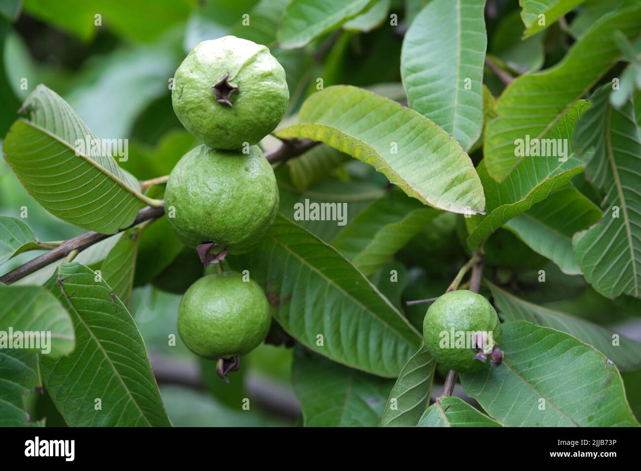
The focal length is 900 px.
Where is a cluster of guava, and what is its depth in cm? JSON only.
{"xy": [226, 187], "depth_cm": 45.8}
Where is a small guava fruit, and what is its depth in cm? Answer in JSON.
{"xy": [230, 92], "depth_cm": 44.5}
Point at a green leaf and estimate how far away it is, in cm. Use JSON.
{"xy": [393, 145], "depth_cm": 49.2}
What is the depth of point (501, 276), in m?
0.580
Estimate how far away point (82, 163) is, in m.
0.468
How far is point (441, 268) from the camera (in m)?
0.607
